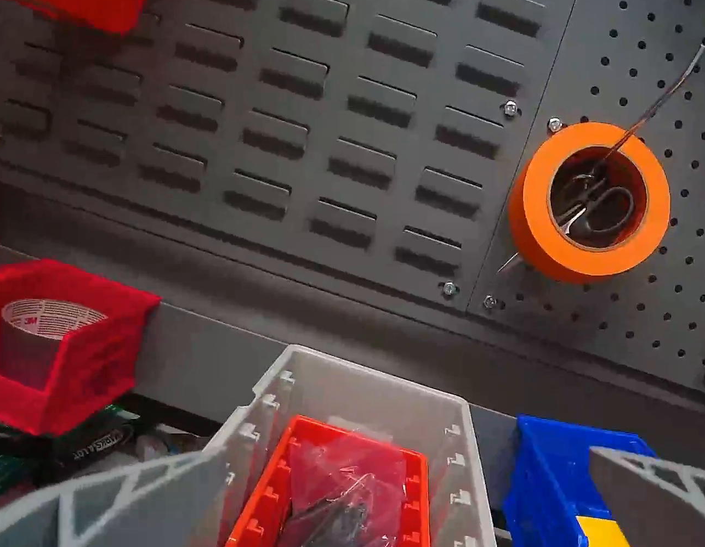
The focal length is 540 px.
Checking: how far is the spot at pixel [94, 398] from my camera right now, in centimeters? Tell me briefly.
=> The z-distance from the camera to the spot at pixel [94, 398] is 37.8 cm.
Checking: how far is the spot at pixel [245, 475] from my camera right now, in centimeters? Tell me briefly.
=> The z-distance from the camera to the spot at pixel [245, 475] is 30.0 cm.
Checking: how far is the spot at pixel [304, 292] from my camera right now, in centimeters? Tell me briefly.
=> The z-distance from the camera to the spot at pixel [304, 292] is 50.7 cm.
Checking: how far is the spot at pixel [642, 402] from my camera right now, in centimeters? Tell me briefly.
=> The z-distance from the camera to the spot at pixel [642, 402] is 44.6 cm.
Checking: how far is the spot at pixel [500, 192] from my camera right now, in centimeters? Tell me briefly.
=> The z-distance from the camera to the spot at pixel [500, 192] is 42.7 cm.
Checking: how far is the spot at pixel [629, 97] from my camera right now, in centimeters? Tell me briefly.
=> The z-distance from the camera to the spot at pixel [629, 97] is 40.8 cm.
